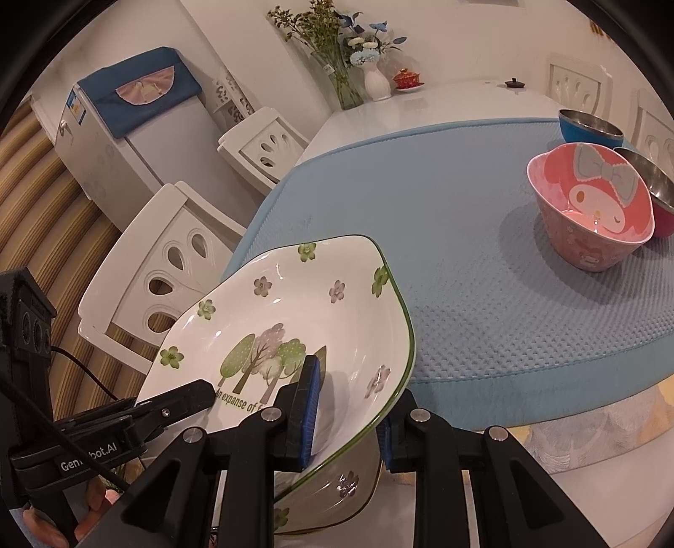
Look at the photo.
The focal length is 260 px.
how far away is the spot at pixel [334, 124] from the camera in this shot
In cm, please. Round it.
The spot at pixel [334, 124] sits about 70 cm away.
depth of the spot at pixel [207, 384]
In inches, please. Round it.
About 6 in from the camera.
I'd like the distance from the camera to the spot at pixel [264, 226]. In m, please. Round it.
It's about 0.39 m away.
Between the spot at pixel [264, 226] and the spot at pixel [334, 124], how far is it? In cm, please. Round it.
roughly 55 cm
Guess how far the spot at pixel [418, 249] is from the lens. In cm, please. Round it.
Depth: 24 cm.
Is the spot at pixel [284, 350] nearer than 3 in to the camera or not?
no
